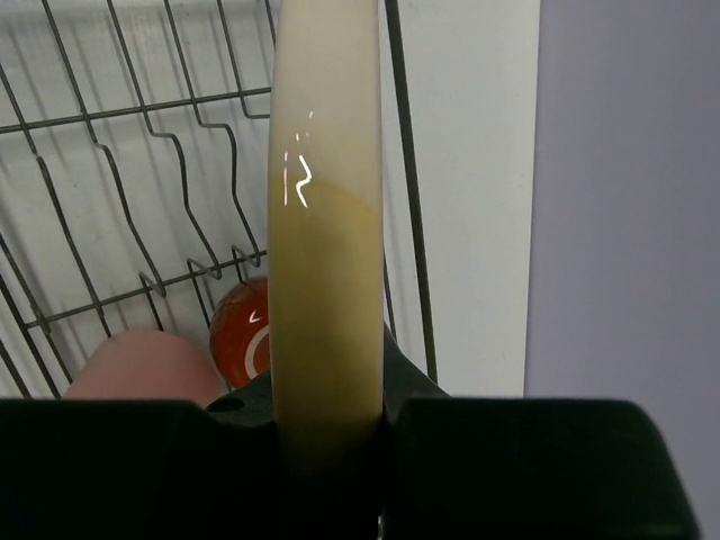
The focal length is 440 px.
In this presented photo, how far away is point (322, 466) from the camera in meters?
0.064

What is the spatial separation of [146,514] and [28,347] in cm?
32.6

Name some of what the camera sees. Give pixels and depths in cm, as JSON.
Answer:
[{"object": "plate", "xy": [327, 225], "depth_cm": 6.3}]

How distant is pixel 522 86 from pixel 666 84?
4.89 inches

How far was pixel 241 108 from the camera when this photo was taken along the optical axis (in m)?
0.304

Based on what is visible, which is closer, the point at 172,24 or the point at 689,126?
the point at 172,24

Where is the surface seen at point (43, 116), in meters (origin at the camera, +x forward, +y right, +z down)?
(0.253, -0.189, -0.088)

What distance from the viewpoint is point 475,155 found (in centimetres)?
41.8

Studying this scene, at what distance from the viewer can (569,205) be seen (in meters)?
0.441

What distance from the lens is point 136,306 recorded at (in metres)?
0.306

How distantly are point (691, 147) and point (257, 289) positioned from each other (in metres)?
0.338

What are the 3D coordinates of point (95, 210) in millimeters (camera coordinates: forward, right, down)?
(279, -175, -36)

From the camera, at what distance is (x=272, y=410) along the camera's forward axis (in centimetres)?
7.0

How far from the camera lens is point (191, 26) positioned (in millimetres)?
278

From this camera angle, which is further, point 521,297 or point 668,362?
point 521,297

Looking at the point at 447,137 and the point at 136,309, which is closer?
the point at 136,309

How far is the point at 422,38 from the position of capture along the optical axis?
35.8 centimetres

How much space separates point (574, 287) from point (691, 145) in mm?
174
